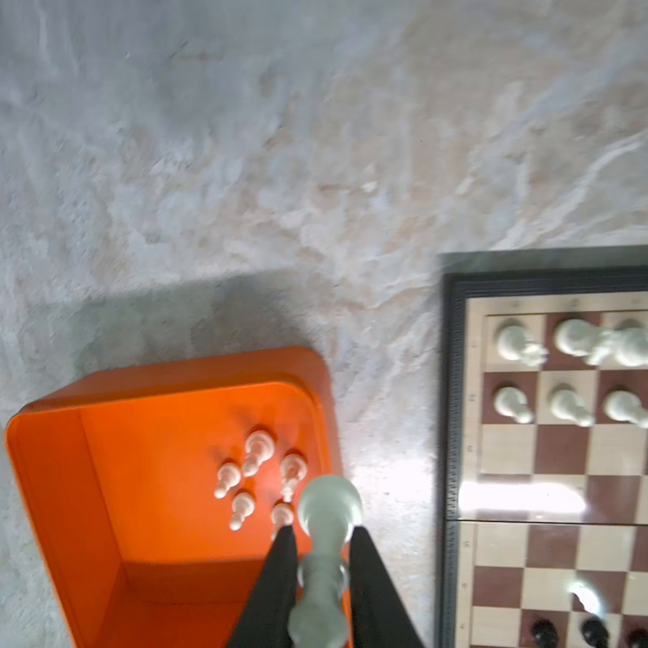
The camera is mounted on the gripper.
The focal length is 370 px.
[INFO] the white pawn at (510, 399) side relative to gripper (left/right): right
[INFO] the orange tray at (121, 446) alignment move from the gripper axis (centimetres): left: 14.3 / down: 10.0
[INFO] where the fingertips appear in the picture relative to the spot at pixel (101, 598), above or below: above
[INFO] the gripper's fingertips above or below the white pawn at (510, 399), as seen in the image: below
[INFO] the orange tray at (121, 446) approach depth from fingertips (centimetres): 14.3
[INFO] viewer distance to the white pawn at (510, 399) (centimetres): 20.7
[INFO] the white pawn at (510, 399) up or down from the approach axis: down
